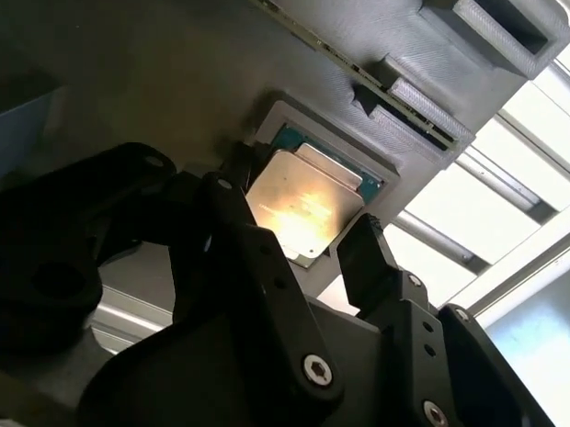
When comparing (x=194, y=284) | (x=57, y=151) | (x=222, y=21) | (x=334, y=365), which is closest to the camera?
(x=334, y=365)

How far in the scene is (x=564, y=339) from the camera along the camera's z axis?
24.0 cm

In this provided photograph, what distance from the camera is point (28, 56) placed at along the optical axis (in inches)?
5.09

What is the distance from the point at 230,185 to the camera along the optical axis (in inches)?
4.47

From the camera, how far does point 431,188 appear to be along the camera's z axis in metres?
0.166

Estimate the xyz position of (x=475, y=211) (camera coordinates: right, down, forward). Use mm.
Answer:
(92, -1, 173)

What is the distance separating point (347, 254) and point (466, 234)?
75 mm

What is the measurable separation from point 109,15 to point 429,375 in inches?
5.62

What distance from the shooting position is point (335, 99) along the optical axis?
0.447ft

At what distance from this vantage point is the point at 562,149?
15.5 cm

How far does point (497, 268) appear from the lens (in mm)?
191

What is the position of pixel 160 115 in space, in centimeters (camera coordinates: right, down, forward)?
(-4.8, -3.8, 14.0)

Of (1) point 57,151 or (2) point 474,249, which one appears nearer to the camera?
(1) point 57,151

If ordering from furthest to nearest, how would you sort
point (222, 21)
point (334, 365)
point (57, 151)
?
point (57, 151)
point (222, 21)
point (334, 365)

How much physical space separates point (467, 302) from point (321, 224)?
114 mm

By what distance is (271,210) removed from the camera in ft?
0.480

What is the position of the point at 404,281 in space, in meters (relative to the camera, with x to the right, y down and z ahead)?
(0.038, 0.021, 0.114)

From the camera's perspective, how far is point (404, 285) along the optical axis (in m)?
0.112

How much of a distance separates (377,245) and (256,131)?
0.210 ft

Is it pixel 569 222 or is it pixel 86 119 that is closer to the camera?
pixel 86 119

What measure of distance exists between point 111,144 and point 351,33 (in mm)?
102
